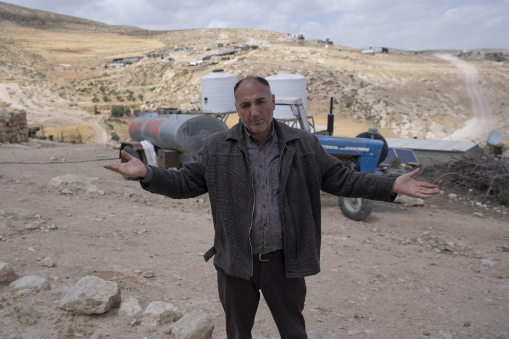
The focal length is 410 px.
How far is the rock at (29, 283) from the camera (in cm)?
375.8
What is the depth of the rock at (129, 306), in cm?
348.8
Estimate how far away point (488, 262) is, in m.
5.879
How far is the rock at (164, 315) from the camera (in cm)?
342.9
